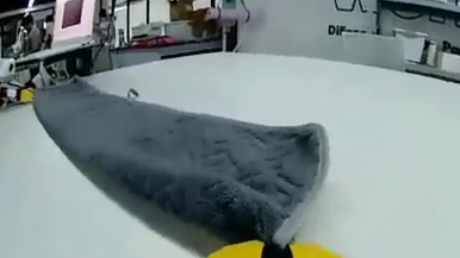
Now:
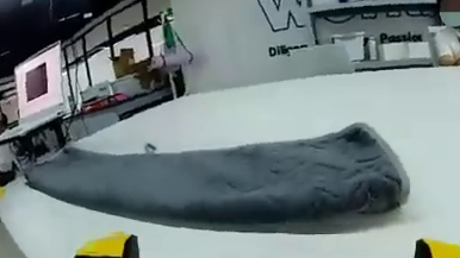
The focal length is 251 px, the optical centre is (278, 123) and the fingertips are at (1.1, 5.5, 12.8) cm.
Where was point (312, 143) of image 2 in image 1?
[257, 132]
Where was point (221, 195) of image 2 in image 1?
[126, 158]
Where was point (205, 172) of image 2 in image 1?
[141, 132]
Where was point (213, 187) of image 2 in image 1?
[134, 148]
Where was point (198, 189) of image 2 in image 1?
[121, 146]
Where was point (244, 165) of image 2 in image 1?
[177, 137]
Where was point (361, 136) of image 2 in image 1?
[310, 142]
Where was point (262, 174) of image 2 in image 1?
[182, 150]
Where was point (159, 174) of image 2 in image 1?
[112, 120]
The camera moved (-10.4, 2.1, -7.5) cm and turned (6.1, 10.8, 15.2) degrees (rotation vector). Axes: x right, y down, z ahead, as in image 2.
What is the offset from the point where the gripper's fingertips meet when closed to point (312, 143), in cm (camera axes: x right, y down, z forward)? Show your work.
In image 1: (257, 132)
Lens distortion: small
Corrected for the turn = (257, 132) rotated by (-6.1, -10.8, -15.2) degrees = (215, 171)
Parallax in x = 215 − 312 = -97 px
Pixels from centre = 215 − 278 = -63 px
Depth = (focal length × move right − pixels from centre × move ahead) / parallax = (251 × (-10.4) − (-63) × (-7.5)) / (-97) = (-2610.4 − 472.5) / (-97) = -3082.9 / (-97) = 31.8 cm
Right of the camera = (x − centre x) × depth / focal length = (312 − 278) × 31.8 / 251 = 4.3 cm
Down from the camera = (y − centre y) × depth / focal length = (143 − 123) × 31.8 / 251 = 2.5 cm
From the fingertips = (right, down, depth) − fingertips = (4.3, 2.5, 31.8) − (1.1, 5.5, 12.8) = (3.2, -3.0, 19.0) cm
Would the fingertips close on that exact spot? no
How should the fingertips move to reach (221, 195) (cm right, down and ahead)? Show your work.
In image 1: (126, 158)
Lens distortion: too large to triangulate
Estimated depth ≈ 24.1 cm
Right of the camera ≈ -5.7 cm
Down from the camera ≈ 7.3 cm
From the fingertips = (right, down, depth) − fingertips = (-5.7, 7.3, 24.1) − (1.1, 5.5, 12.8) = (-6.8, 1.8, 11.3) cm
Would the fingertips close on that exact spot? no
